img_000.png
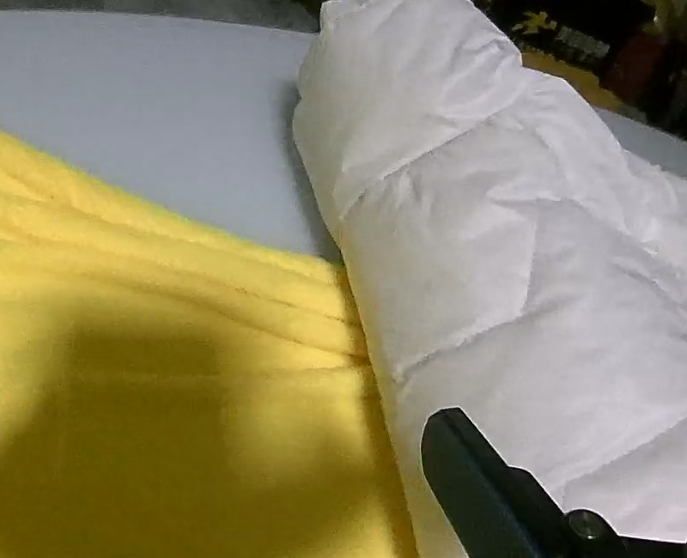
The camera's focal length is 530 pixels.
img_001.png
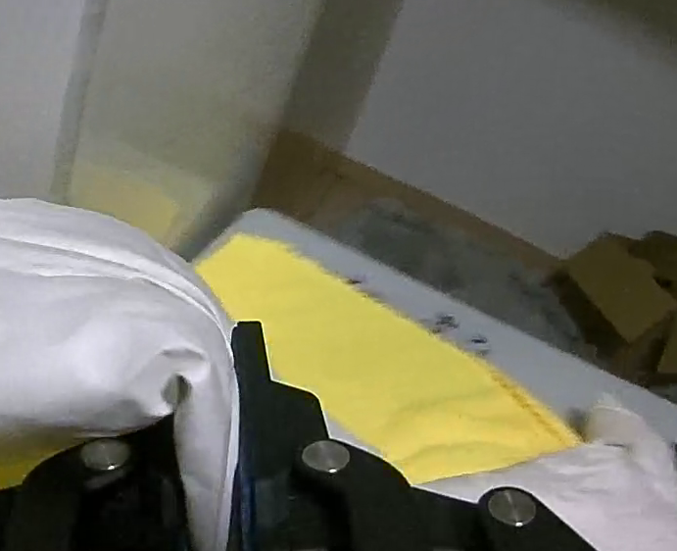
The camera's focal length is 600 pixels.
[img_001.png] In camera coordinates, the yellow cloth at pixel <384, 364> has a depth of fifty-seven centimetres.
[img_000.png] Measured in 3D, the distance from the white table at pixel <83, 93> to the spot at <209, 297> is sixteen centimetres.
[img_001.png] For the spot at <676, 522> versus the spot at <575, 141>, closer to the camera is the spot at <676, 522>.
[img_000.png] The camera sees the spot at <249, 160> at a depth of twenty-nine centimetres.
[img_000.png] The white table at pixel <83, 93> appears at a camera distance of twenty-eight centimetres.
